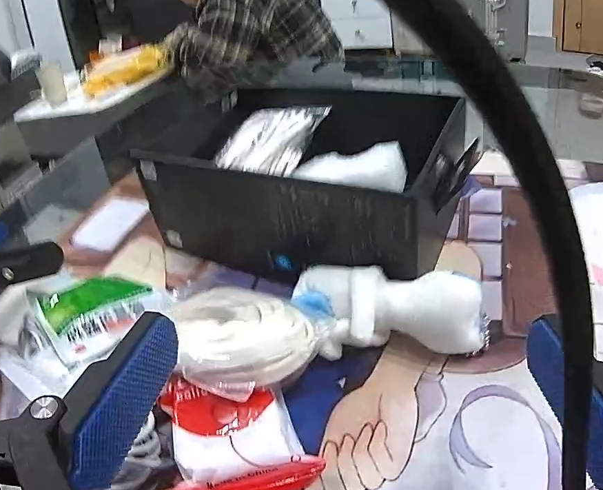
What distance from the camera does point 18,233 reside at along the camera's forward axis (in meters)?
0.36

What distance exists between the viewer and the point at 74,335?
0.624 feet

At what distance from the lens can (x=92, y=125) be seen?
3.206 feet

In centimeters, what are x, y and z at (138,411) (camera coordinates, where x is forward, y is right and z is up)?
(8.8, -3.8, -3.9)

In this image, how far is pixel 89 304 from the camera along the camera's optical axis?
0.687 feet

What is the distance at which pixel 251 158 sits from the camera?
274 millimetres

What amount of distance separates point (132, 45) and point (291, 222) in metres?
2.75

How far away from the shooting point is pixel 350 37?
1899 mm

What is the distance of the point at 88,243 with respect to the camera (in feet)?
1.01

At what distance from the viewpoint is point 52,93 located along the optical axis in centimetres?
107.3

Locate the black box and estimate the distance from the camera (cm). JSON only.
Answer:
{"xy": [305, 220], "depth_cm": 20.0}

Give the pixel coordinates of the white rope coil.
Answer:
(240, 338)

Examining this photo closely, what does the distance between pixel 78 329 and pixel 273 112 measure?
199mm

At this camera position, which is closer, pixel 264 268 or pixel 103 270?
pixel 264 268

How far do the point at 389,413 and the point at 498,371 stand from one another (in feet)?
0.18

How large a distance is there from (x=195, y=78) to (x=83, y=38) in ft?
8.56

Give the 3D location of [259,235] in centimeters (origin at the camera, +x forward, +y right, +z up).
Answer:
(22.4, -2.2, 0.5)

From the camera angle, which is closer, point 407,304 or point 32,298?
point 407,304

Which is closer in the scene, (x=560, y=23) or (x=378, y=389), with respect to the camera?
(x=378, y=389)
